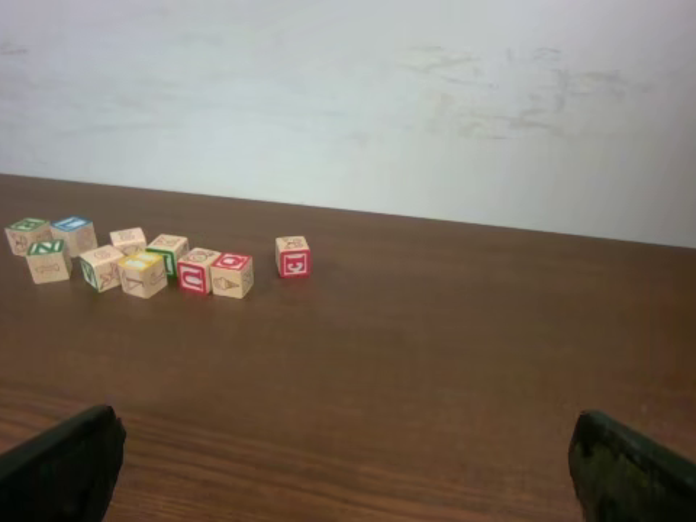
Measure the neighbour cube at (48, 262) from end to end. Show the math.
Real size: about 3.8 cm
Edge pixels: (46, 241), (51, 281)
Size in the image = sqrt((51 - 46)^2 + (281 - 241)^2) = 40 px
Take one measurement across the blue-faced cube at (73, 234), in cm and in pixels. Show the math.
Real size: about 4.0 cm
Edge pixels: (69, 217), (78, 254)
Size in the image = sqrt((78 - 69)^2 + (254 - 217)^2) = 38 px
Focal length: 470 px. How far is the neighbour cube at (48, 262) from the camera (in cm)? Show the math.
Depth = focal length * real size / size in the image = 470 * 3.8 / 40 = 44.6 cm
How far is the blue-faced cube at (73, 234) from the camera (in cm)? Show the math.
Depth = focal length * real size / size in the image = 470 * 4.0 / 38 = 49.5 cm
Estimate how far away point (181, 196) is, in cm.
64.1
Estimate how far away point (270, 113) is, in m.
0.58
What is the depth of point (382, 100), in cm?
55.5
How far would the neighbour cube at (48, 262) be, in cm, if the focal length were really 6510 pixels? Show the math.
Depth = focal length * real size / size in the image = 6510 * 3.8 / 40 = 618.5 cm
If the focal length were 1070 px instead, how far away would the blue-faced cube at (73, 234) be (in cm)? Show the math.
Depth = focal length * real size / size in the image = 1070 * 4.0 / 38 = 112.6 cm
